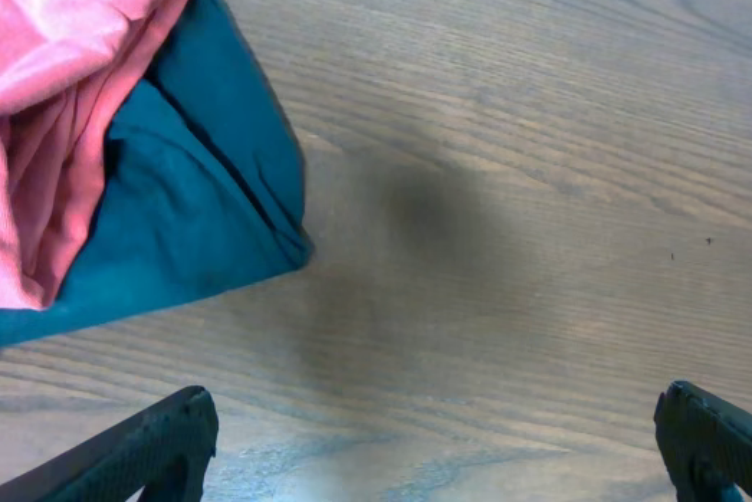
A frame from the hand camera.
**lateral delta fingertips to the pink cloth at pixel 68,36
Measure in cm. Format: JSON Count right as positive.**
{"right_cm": -18.0}

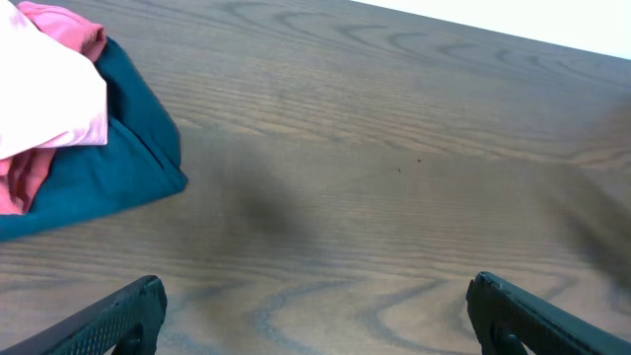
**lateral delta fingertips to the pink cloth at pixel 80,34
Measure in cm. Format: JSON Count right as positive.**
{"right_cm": -22.7}

